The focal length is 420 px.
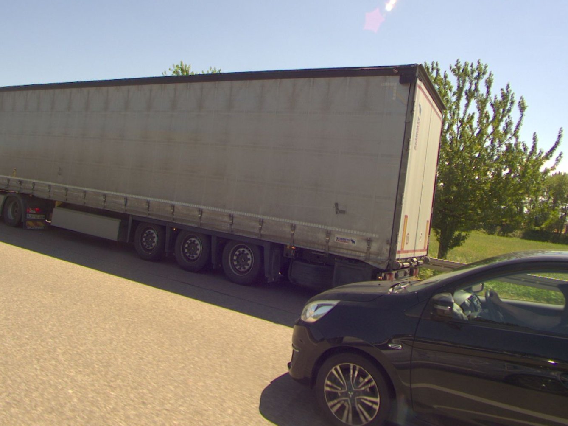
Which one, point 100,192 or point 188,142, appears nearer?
point 188,142

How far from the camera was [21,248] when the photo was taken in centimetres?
901

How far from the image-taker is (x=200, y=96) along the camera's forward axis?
345 inches

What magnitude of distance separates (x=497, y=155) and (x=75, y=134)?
49.9 feet

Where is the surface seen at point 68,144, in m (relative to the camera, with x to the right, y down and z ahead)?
(-5.74, -1.75, 11.00)

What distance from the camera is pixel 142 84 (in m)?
9.73

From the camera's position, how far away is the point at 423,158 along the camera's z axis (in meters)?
6.48

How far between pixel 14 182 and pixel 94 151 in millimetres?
3682

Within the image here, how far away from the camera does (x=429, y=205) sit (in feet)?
21.0

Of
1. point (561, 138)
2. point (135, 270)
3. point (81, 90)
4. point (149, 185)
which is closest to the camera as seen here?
point (135, 270)

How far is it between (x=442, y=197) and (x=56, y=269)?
21.3 feet

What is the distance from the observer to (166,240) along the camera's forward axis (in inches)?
362

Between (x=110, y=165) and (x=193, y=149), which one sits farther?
(x=110, y=165)

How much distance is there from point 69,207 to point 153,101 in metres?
5.01

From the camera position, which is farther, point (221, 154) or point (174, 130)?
point (174, 130)

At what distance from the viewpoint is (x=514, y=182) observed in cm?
1636

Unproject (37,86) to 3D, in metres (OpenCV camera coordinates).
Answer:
(-7.09, -3.49, 11.90)

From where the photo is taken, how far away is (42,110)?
11785 millimetres

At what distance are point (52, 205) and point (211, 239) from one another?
6.16 m

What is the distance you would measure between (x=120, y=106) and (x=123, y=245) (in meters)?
3.80

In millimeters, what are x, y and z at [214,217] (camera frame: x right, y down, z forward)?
(-1425, 81, 8452)

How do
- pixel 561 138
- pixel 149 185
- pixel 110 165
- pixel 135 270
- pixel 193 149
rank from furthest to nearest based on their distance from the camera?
1. pixel 561 138
2. pixel 110 165
3. pixel 149 185
4. pixel 193 149
5. pixel 135 270

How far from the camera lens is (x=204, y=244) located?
28.8 ft
